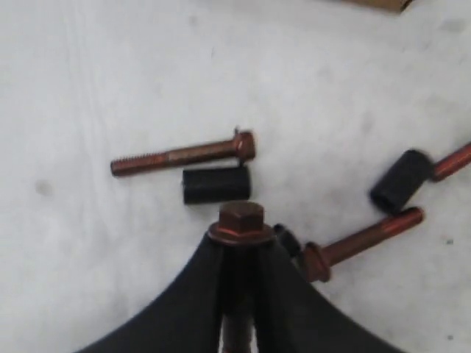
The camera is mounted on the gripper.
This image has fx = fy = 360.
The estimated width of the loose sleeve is 15 millimetres.
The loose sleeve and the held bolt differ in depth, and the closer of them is the held bolt.
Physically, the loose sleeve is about 30 millimetres in length.
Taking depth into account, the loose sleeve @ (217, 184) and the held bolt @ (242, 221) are 58 millimetres apart.
